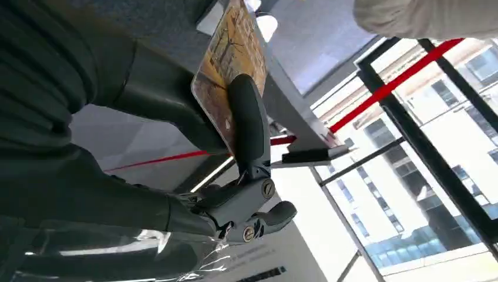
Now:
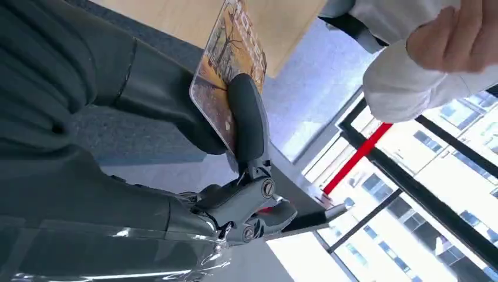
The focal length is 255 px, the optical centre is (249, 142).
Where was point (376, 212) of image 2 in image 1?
[373, 157]
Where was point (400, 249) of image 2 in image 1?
[386, 191]
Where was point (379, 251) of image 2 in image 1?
[366, 190]
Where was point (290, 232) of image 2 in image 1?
[291, 163]
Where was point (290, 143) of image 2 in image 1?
[303, 75]
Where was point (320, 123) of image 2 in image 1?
[338, 58]
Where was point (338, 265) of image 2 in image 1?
[326, 197]
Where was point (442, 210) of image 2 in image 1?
[437, 163]
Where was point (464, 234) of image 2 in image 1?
[451, 187]
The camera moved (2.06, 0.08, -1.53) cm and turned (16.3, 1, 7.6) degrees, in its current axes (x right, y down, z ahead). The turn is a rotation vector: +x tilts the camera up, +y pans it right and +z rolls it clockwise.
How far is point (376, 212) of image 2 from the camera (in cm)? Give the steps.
In image 1: (373, 157)
Lens distortion: small
With the camera's turn undone = (373, 157) rotated by (-16.3, -1, -7.6) degrees = (379, 215)
Shift in x = 379 - 376 = 3 px, too small to triangulate
Estimated depth ≈ 357.9 cm
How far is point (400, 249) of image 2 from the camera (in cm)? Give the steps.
In image 1: (386, 191)
Lens distortion: small
With the camera's turn undone = (386, 191) rotated by (-16.3, -1, -7.6) degrees = (403, 251)
Shift in x = 403 - 400 = 3 px, too small to triangulate
Estimated depth ≈ 332.7 cm
